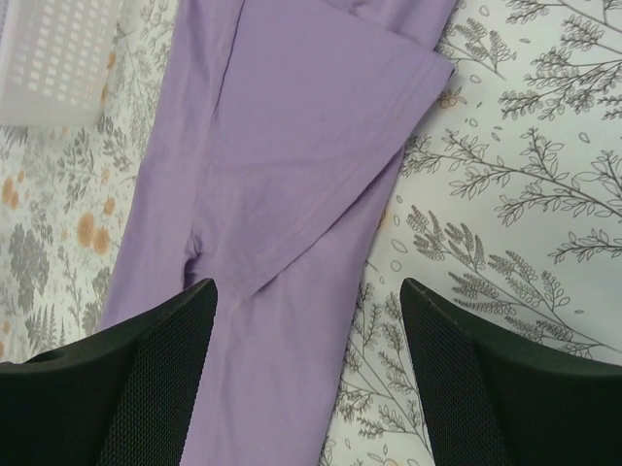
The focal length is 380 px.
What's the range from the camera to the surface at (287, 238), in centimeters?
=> It's about 25.0 cm away.
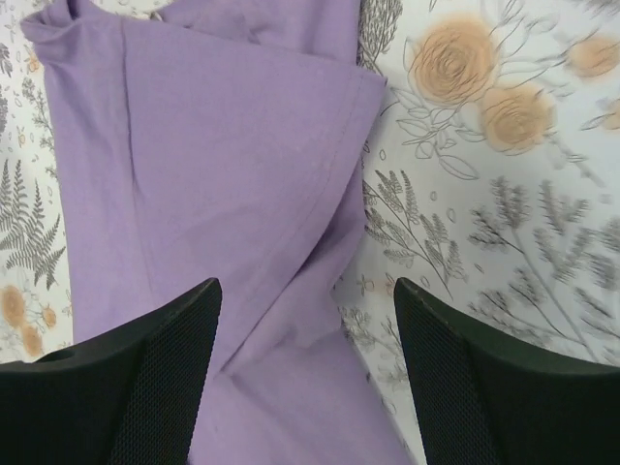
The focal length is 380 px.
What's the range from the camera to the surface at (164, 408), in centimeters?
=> It's about 9.2 cm away.
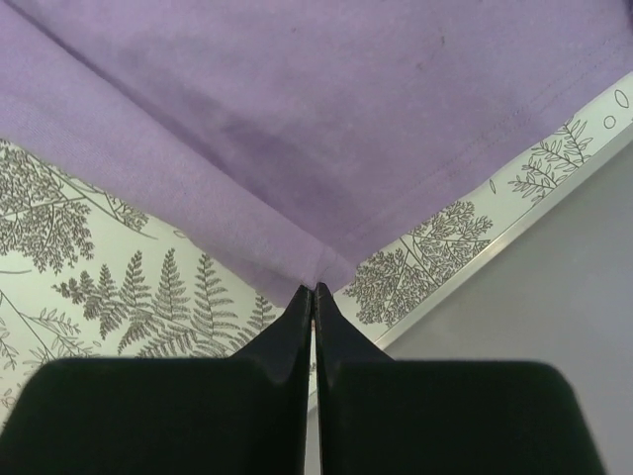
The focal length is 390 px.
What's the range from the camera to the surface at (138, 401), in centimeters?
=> It's about 3.2 cm away.
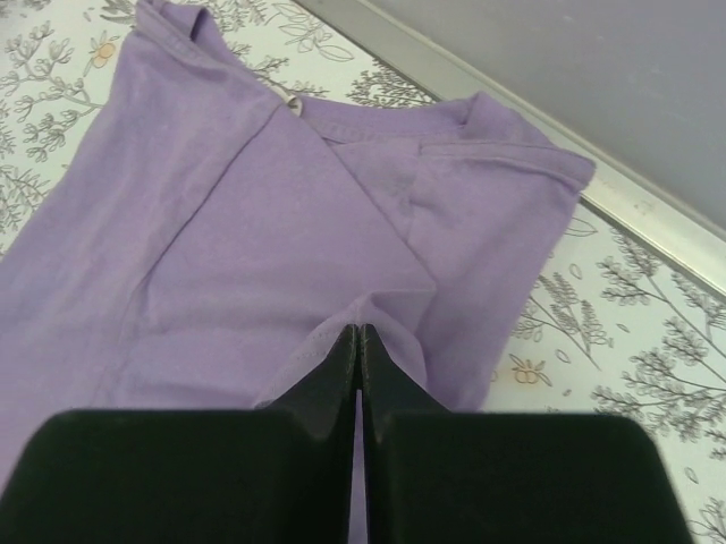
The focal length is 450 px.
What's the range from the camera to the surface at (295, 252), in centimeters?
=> It's about 20.6 cm away.
